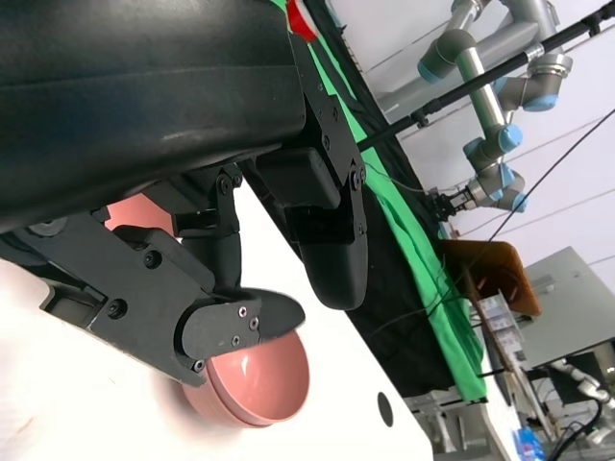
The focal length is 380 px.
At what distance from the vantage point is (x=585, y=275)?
1.399 meters

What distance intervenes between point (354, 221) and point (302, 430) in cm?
38.8

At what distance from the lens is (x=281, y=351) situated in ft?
1.230

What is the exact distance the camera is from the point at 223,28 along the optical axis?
70mm

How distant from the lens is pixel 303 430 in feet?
1.446

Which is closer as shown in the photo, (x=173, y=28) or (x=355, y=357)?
(x=173, y=28)

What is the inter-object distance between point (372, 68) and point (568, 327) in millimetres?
1527

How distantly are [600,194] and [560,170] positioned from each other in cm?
23.0

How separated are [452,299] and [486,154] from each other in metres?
0.483

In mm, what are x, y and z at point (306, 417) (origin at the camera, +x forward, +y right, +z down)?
(455, -8, 225)

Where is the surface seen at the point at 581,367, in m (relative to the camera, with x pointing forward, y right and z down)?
(2.191, 1.564, 0.796)

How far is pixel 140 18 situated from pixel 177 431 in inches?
12.67

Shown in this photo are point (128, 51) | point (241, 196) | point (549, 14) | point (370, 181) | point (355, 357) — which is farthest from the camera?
point (549, 14)

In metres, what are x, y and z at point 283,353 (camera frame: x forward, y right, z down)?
(0.374, -0.028, 0.121)

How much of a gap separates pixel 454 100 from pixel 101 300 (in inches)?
32.98

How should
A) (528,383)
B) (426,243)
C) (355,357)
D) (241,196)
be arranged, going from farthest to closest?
(528,383) → (426,243) → (355,357) → (241,196)

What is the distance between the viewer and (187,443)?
30.6 cm

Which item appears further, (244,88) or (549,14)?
(549,14)

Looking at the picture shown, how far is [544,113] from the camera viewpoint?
1.773m

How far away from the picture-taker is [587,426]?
2007 millimetres

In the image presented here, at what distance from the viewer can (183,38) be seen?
6.3cm

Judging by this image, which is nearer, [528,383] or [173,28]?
[173,28]

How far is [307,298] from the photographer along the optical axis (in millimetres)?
589
